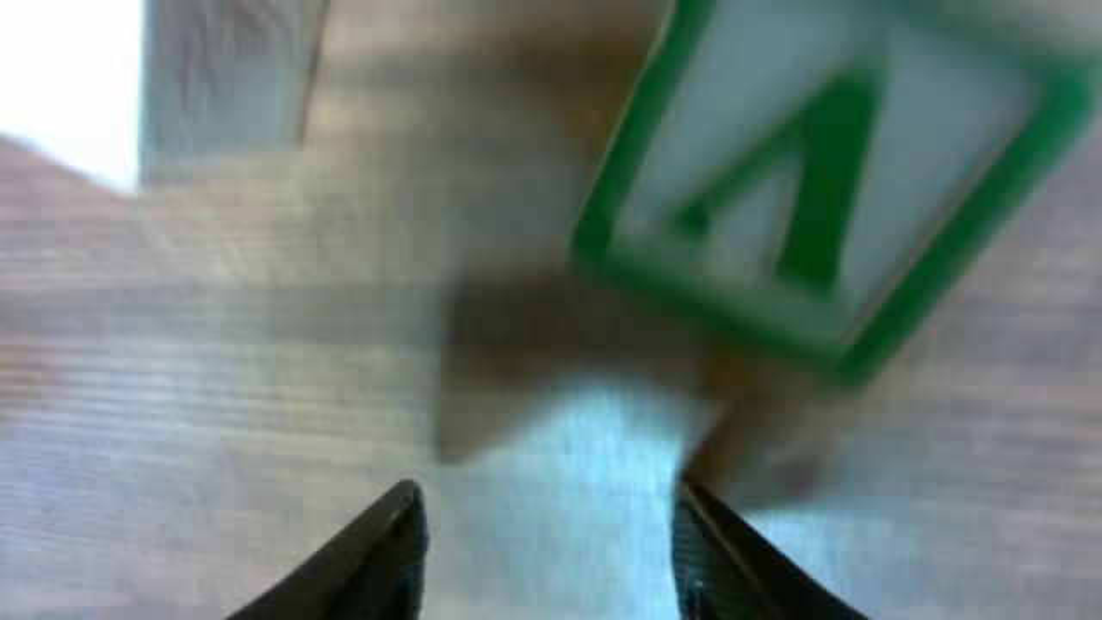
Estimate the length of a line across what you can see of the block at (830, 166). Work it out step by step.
Actual size ≈ 4.7 cm
Edge pixels: (638, 84), (989, 235)
Apparent size = √((989 − 638)² + (235 − 84)²) = 382 px
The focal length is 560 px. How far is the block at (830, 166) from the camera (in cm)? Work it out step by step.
Depth = focal length × actual size / apparent size = 560 × 4.7 / 382 = 6.9 cm
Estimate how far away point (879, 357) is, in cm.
7.7
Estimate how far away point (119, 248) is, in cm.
10.1
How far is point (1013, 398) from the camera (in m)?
0.075
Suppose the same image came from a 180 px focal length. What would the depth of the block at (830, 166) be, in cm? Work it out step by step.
Depth = focal length × actual size / apparent size = 180 × 4.7 / 382 = 2.2 cm
